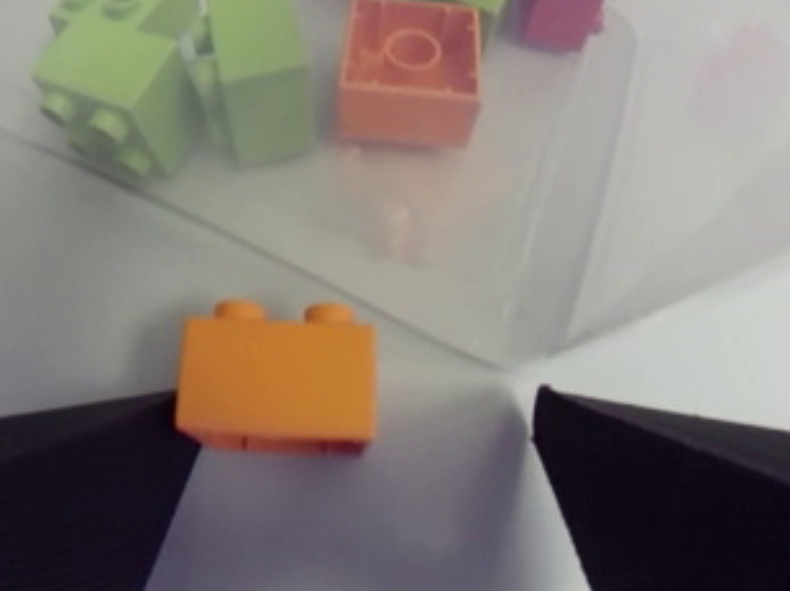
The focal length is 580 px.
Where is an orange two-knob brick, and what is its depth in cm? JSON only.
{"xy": [277, 377], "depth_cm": 8.8}
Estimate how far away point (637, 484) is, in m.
0.069
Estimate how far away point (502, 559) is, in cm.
10.6
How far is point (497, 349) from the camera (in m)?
0.126
